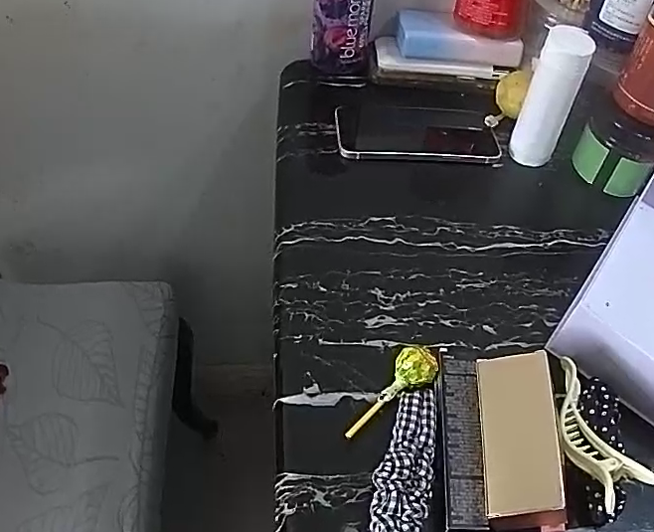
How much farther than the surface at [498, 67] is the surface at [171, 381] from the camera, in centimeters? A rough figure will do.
The surface at [171, 381] sits deeper in the scene than the surface at [498, 67], by 17 cm.

